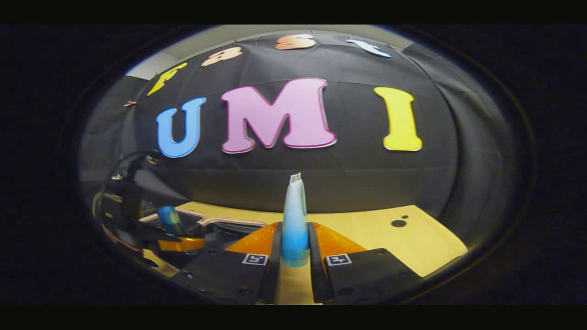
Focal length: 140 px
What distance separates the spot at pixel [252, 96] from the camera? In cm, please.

34.9 centimetres, roughly.

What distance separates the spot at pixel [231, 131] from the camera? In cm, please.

39.6 centimetres, roughly.

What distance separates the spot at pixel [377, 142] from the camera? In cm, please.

35.6 centimetres, roughly.

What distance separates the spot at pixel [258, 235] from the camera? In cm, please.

10.8 centimetres, roughly.

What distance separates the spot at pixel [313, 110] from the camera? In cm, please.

34.8 centimetres, roughly.

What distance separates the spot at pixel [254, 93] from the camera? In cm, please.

34.6 centimetres, roughly.

